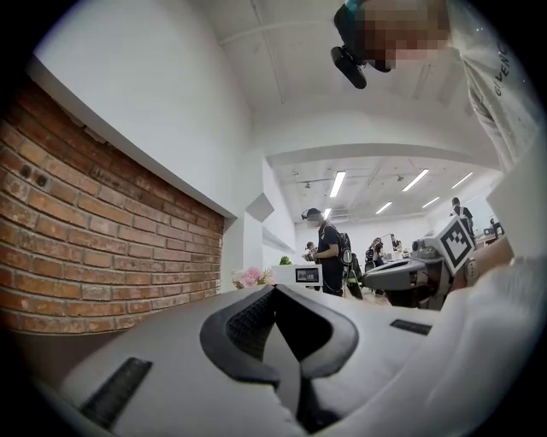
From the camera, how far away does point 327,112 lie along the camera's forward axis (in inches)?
53.47

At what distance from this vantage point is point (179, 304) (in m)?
0.52

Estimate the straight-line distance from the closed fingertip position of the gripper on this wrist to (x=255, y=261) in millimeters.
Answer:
1100

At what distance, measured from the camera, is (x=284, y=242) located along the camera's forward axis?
9.841ft

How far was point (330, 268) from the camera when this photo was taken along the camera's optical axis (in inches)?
53.89

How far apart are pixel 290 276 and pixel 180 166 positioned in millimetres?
1503

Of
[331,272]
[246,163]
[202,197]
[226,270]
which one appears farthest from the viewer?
[331,272]

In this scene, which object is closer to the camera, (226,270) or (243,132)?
(226,270)

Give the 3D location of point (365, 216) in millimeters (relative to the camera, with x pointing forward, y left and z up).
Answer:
(4754, -3826, 101)

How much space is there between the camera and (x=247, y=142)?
140.7 centimetres

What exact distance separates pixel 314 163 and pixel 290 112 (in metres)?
1.51

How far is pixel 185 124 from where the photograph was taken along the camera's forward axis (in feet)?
1.71

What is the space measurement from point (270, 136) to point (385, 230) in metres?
5.70

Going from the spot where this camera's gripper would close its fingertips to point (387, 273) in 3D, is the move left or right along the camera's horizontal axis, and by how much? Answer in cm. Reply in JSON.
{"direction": "right", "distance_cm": 16.2}

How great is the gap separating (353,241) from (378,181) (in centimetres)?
245.1

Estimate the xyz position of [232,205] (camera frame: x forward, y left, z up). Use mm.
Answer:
(990, 329, 107)

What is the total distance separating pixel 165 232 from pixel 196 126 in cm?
63.3

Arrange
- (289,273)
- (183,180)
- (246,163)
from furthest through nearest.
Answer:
(289,273)
(246,163)
(183,180)

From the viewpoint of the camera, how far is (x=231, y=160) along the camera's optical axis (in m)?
1.01

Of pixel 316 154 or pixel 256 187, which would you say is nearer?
pixel 256 187

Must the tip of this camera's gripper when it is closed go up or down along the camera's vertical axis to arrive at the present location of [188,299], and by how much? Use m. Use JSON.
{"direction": "down", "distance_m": 0.414}

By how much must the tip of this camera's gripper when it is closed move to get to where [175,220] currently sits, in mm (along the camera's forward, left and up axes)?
(497, 551, 43)

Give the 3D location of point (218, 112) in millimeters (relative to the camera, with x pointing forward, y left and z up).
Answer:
(822, 457, 873)

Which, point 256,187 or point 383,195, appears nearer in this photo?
point 256,187

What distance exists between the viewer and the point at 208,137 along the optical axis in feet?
2.38

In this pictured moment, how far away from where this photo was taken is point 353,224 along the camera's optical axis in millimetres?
4808

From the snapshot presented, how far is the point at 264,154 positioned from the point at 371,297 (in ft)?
12.25
